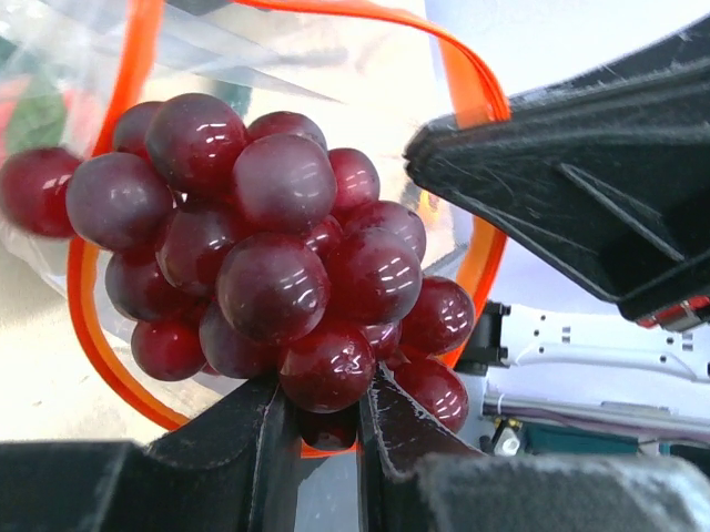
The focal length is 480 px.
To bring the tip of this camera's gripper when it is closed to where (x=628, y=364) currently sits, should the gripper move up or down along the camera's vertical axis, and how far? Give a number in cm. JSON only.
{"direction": "down", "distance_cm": 7.2}

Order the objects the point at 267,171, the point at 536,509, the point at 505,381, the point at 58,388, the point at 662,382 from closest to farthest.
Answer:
the point at 536,509, the point at 267,171, the point at 58,388, the point at 662,382, the point at 505,381

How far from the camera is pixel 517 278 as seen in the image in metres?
0.836

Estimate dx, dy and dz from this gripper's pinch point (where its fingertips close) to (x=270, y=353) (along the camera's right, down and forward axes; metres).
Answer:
(-0.012, -0.006, -0.041)

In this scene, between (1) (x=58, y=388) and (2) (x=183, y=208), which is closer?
(2) (x=183, y=208)

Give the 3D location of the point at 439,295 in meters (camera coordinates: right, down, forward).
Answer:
(0.023, 0.008, 0.132)

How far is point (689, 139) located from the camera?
4.33 inches

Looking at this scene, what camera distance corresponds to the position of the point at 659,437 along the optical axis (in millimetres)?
754

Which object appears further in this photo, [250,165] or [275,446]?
[250,165]

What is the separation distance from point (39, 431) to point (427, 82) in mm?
671

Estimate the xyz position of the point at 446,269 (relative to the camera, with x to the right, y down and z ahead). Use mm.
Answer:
(150, 6, 786)

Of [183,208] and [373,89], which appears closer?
[183,208]

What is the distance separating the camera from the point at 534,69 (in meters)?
0.727

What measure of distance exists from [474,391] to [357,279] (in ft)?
2.678

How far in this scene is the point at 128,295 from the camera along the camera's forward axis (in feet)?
0.388

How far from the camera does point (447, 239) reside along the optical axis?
2.603ft

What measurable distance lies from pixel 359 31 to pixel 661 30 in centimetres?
40.4

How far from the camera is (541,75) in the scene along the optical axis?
0.723 metres

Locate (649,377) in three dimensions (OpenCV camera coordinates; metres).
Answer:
(0.475, 0.180, 0.763)

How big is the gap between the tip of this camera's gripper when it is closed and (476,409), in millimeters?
784

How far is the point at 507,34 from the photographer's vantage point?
0.736 m

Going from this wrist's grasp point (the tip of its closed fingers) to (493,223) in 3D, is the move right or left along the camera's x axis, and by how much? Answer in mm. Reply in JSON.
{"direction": "right", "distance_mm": 46}

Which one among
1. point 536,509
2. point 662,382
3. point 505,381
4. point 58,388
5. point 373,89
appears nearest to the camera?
point 536,509

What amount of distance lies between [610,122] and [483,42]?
0.735 meters

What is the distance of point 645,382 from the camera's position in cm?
76.6

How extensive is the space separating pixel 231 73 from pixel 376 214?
345 mm

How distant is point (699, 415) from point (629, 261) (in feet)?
2.542
